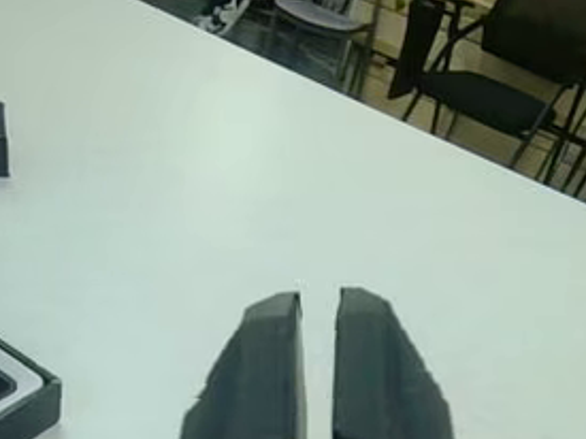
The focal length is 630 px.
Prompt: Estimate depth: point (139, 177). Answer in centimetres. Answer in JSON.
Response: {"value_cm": 44.0}

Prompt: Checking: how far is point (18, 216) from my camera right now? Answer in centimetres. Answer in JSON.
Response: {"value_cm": 36.4}

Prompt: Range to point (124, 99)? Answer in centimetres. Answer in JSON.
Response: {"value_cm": 56.0}

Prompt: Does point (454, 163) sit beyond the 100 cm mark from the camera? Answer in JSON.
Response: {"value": false}

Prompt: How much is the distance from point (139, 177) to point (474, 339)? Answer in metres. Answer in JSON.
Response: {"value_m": 0.243}

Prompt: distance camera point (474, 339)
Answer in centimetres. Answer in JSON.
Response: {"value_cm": 36.4}

